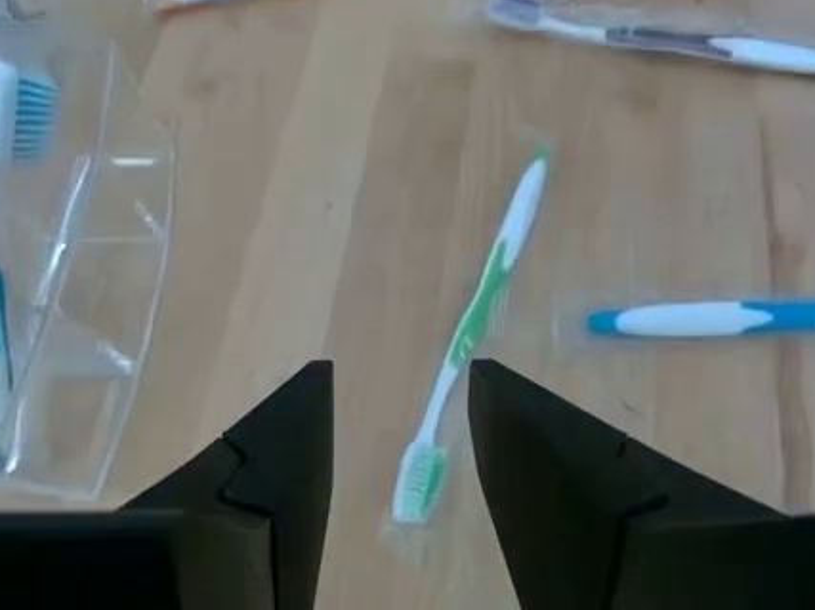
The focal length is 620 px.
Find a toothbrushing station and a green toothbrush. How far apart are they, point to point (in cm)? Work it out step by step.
Toothbrushing station: pixel (79, 332), depth ≈ 29.4 cm
Green toothbrush: pixel (474, 332), depth ≈ 26.9 cm
Offset in the image plane ≈ 18.3 cm
Depth offset = 29.4 - 26.9 = 2.5 cm
Straight-line distance = √(offset in the image plane² + depth offset²) = √(18.3² + 2.5²) = 18.5 cm
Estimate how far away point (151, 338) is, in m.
0.288
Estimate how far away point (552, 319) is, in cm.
26.8
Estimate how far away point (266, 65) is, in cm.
35.1
